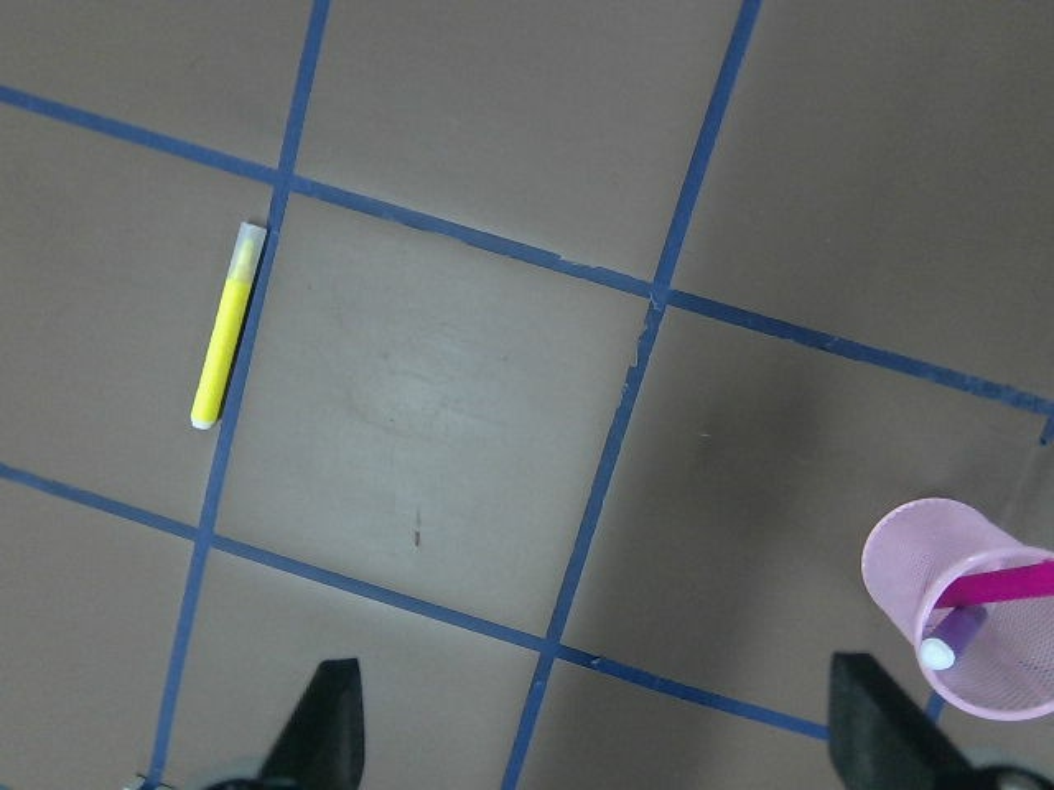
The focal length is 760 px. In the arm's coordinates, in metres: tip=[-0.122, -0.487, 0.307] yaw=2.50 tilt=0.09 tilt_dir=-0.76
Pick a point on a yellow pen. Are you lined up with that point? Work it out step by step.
Yellow pen: pixel (251, 237)
Where the gripper would land: (599, 437)
Error right in the image ~ -0.211 m
Error up in the image ~ 0.127 m
Image right, in the arm's axes = (cos(yaw), sin(yaw)) = (cos(2.50), sin(2.50)) = (-0.801, 0.598)
Image up, in the arm's axes = (-sin(yaw), cos(yaw)) = (-0.598, -0.801)
Move = error right * image right + error up * image up = -0.211 * (-0.801, 0.598) + 0.127 * (-0.598, -0.801) = (0.093, -0.228) m
Goal = tip + move = (-0.122, -0.487) + (0.093, -0.228) = (-0.029, -0.715) m
Distance to move = sqrt(0.093**2 + (-0.228)**2) = 0.246 m
Lined up (within 0.02 m)? 0.246 >= 0.02, so no
